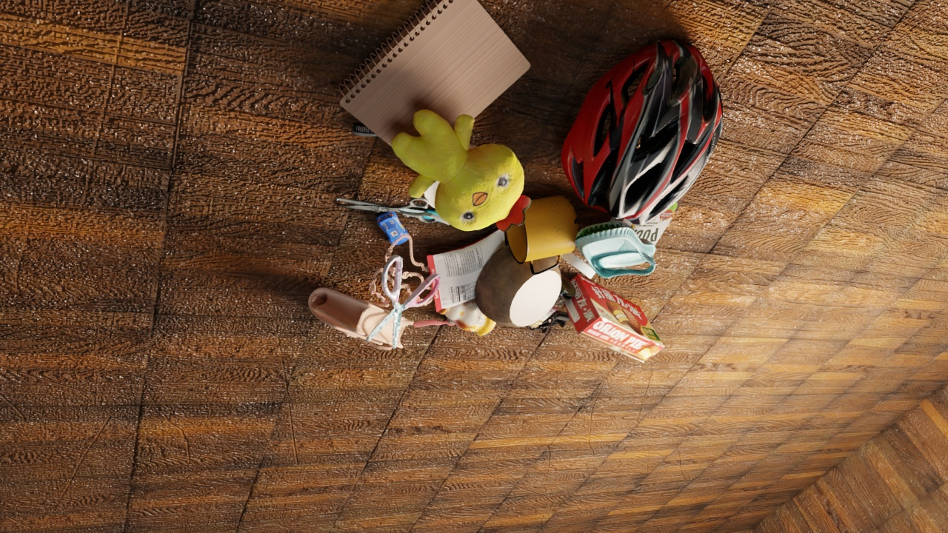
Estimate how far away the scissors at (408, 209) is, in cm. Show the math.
Edge pixels: (336, 201), (445, 221)
Actual span across the view ≈ 16.6 cm
Span in pixels = sqrt((445 - 336)^2 + (221 - 201)^2) = 111 px
Focal length ≈ 680 px
Distance from the camera = focal length * actual span / span in pixels = 680 * 16.6 / 111 = 101.7 cm
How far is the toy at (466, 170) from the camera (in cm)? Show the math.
Edge pixels: (398, 133), (503, 220)
Actual span across the view ≈ 18.5 cm
Span in pixels = sqrt((503 - 398)^2 + (220 - 133)^2) = 136 px
Distance from the camera = focal length * actual span / span in pixels = 680 * 18.5 / 136 = 92.5 cm
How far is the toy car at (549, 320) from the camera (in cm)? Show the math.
Edge pixels: (527, 327), (568, 314)
Actual span across the view ≈ 8.5 cm
Span in pixels = sqrt((568 - 527)^2 + (327 - 314)^2) = 43 px
Distance from the camera = focal length * actual span / span in pixels = 680 * 8.5 / 43 = 134.4 cm
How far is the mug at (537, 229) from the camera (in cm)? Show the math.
Edge pixels: (507, 240), (579, 226)
Actual span across the view ≈ 12.0 cm
Span in pixels = sqrt((579 - 507)^2 + (240 - 226)^2) = 73 px
Distance from the camera = focal length * actual span / span in pixels = 680 * 12.0 / 73 = 111.8 cm
